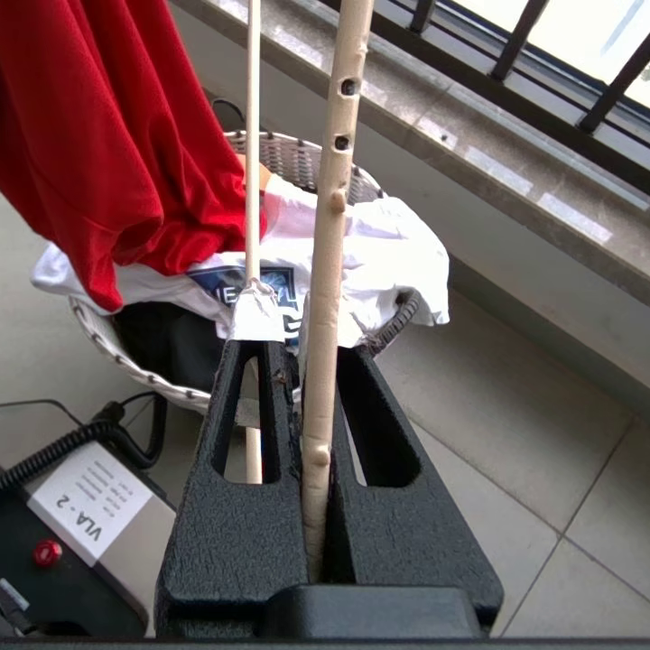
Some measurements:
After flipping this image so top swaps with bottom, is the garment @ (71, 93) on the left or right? Left
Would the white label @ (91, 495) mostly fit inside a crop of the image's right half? No
